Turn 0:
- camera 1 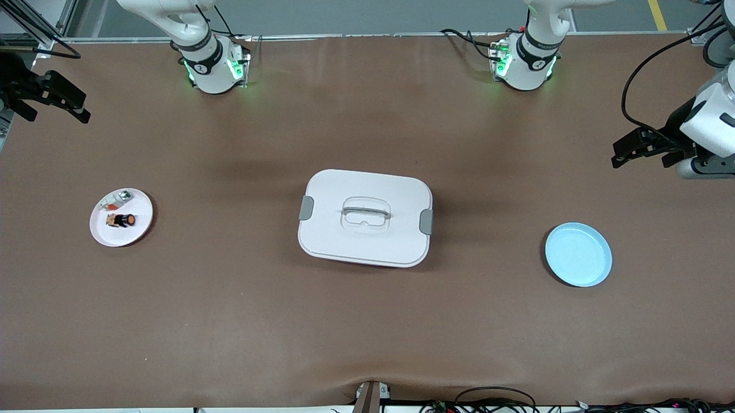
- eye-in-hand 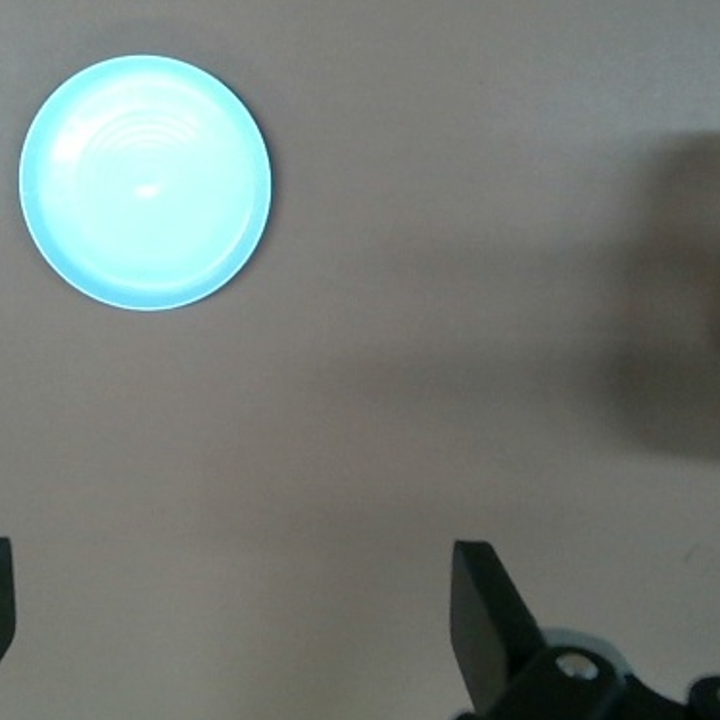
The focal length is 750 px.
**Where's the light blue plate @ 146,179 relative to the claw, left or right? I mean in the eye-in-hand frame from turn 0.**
From what I can see, left.

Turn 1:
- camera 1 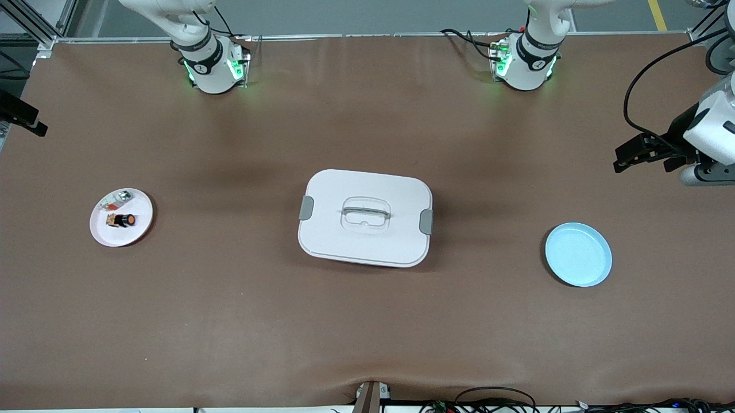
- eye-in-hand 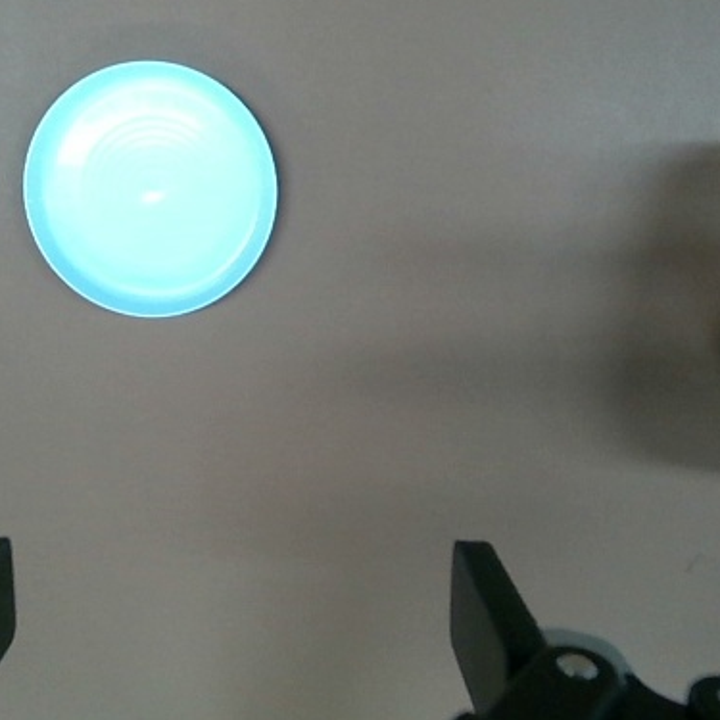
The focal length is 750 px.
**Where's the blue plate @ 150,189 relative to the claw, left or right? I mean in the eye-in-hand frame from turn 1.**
Left for the blue plate @ 150,189.

